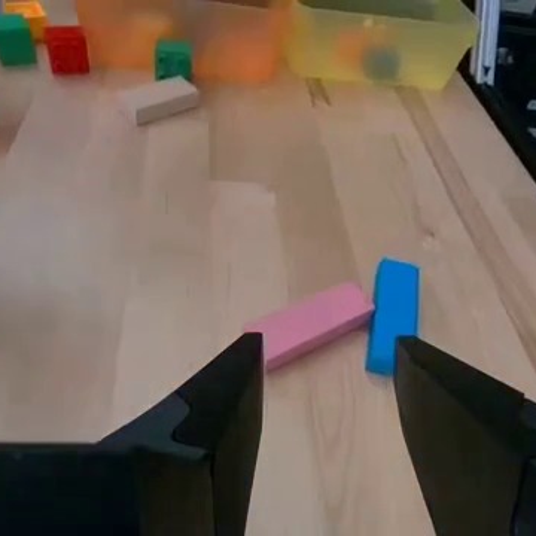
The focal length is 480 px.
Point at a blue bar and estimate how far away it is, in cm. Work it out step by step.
Pixel: (390, 311)
Edges: (373, 316), (419, 322)
Size in pixels = √((419 − 373)² + (322 − 316)²) = 46 px
True size ≈ 2.6 cm
Distance = focal length × true size / size in pixels = 480 × 2.6 / 46 = 27.1 cm
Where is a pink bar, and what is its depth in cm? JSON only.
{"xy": [310, 323], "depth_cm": 26.0}
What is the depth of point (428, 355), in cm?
9.2
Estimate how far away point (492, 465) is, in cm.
6.4
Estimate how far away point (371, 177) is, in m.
0.379
